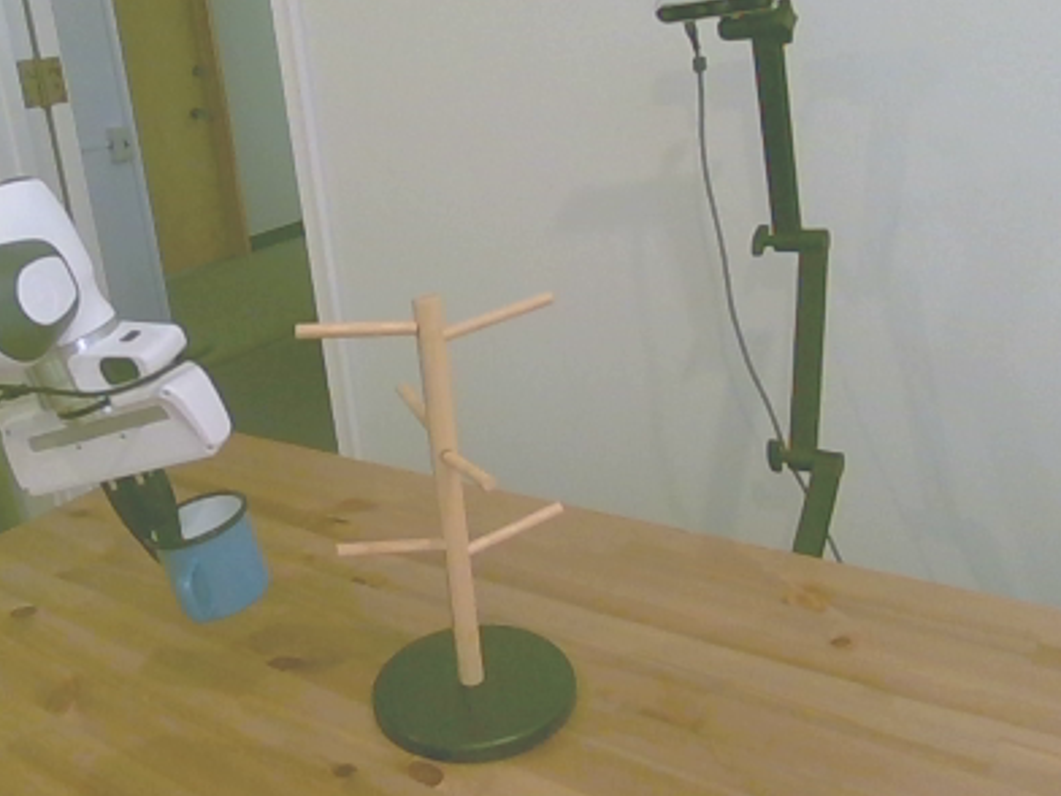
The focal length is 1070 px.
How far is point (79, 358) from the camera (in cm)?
81.9
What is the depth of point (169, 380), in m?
0.821
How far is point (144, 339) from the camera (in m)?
0.836
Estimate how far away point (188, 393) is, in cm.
82.5
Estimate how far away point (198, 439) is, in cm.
83.9
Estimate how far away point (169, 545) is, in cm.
89.7
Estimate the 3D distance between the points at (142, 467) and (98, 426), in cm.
4.8
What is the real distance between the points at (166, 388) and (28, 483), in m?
0.178
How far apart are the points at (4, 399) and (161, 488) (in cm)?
15.1
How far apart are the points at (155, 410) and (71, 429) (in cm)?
8.3
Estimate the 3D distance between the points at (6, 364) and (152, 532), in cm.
23.0
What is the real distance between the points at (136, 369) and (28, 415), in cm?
12.9
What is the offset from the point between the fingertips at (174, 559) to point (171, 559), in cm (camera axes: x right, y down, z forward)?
0.0, -0.3, -1.4
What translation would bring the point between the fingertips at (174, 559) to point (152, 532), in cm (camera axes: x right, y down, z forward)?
-1.5, -2.6, -1.5
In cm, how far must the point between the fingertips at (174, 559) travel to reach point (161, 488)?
7.0
